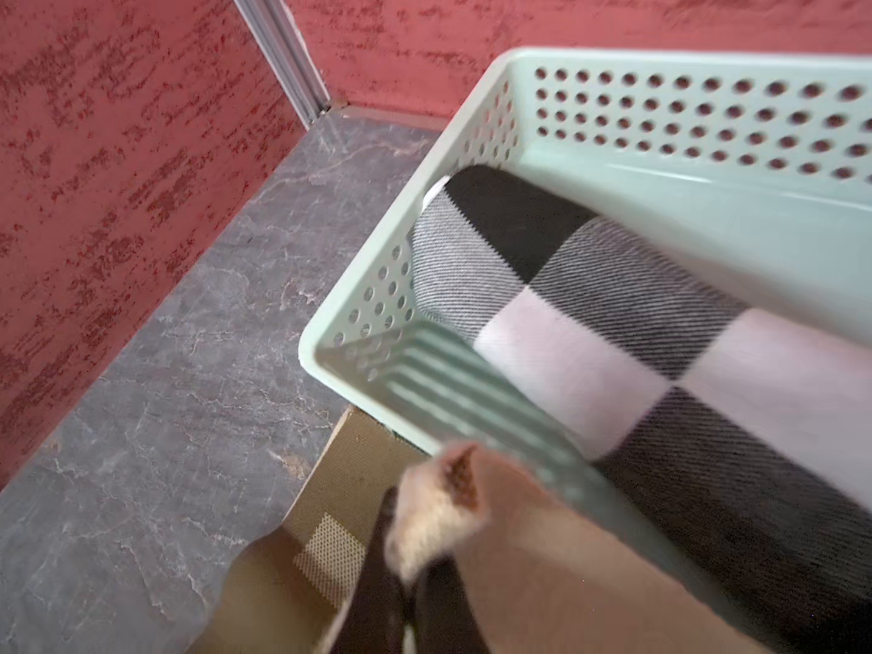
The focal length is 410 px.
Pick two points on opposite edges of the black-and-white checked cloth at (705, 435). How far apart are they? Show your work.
Real span ≈ 9.1 cm
Edge pixels: (660, 528), (766, 312)
Span in the image = √((766 − 660)² + (528 − 312)²) = 241 px
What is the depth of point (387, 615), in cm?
6.1
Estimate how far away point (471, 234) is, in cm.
24.1
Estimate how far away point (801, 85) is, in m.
0.214
